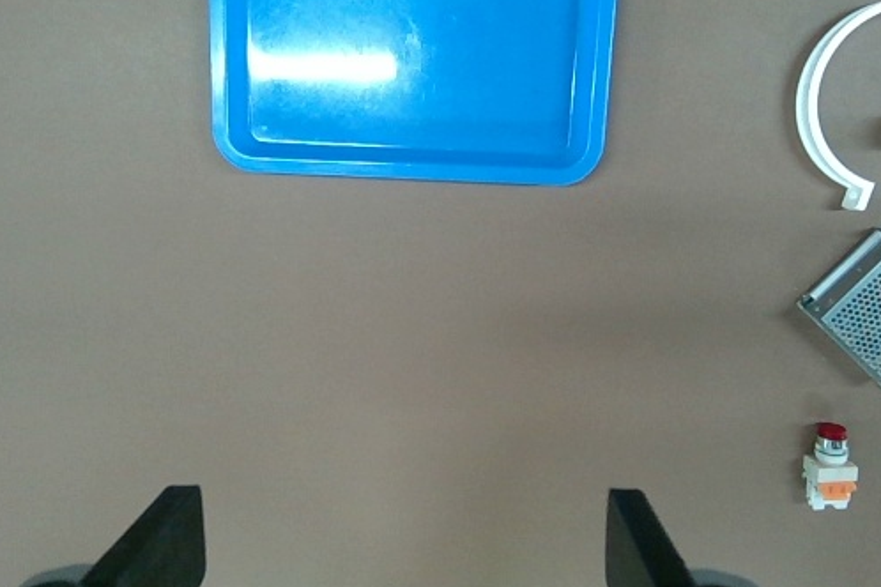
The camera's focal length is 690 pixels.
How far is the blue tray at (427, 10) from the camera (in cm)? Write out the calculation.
True span: about 33.3 cm
Edges: (211, 2), (614, 18)
Span in the image = sqrt((614 - 211)^2 + (18 - 2)^2) = 403 px
Distance = focal length * true span / span in the image = 690 * 33.3 / 403 = 57.0 cm
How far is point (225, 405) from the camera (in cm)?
66.5
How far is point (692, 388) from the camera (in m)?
0.655
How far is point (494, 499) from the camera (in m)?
0.682
